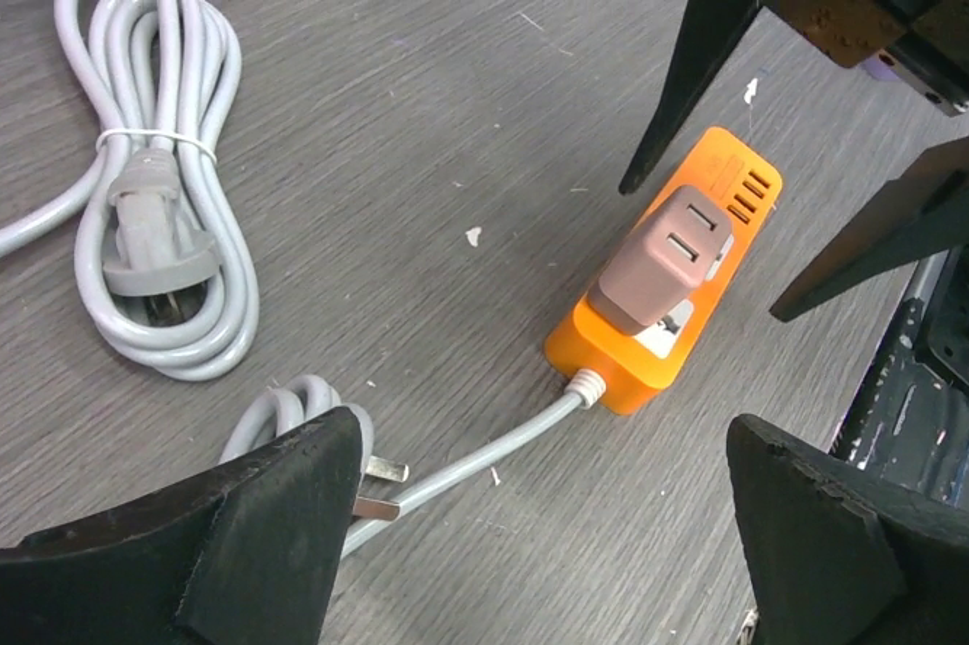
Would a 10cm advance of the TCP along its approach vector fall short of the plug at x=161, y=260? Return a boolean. false
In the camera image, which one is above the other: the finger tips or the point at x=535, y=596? the finger tips
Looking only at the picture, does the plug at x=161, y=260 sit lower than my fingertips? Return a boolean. false
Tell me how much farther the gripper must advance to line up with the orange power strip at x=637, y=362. 7.0cm
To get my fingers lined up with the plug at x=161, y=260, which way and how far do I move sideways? 11.4cm to the left
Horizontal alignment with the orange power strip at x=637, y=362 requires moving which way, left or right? right
